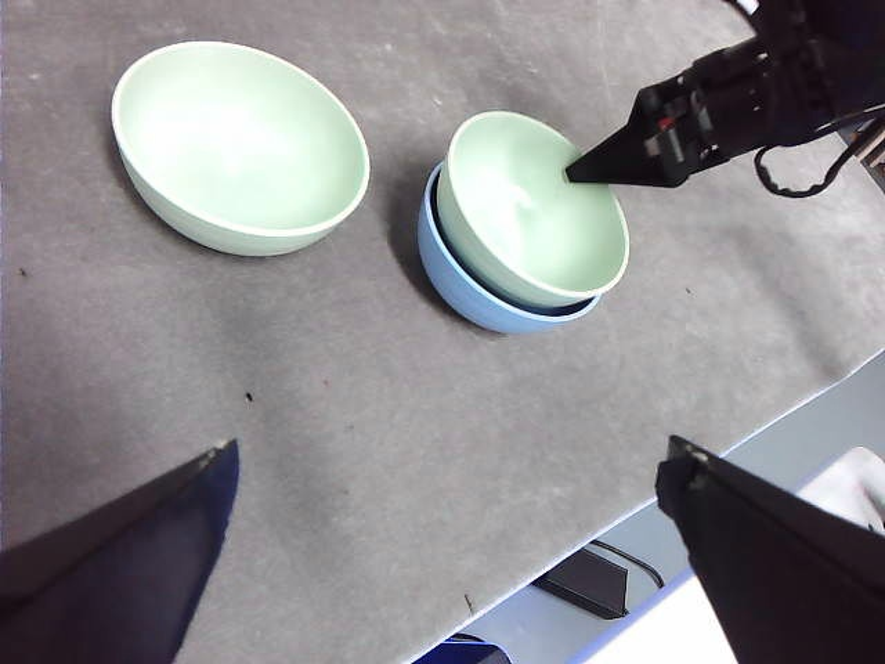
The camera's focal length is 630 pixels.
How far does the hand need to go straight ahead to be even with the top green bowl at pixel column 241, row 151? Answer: 300 mm.
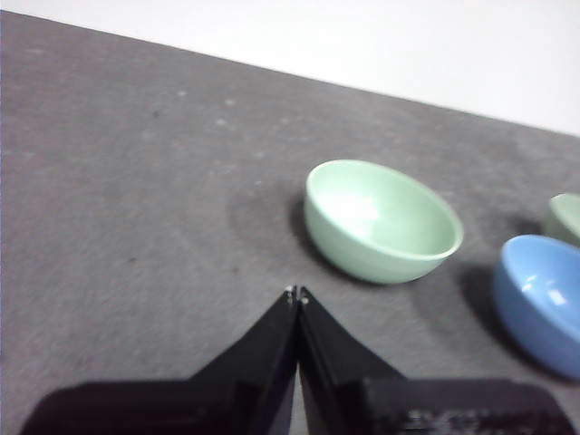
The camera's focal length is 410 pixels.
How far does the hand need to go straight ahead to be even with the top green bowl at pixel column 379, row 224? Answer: 262 mm.
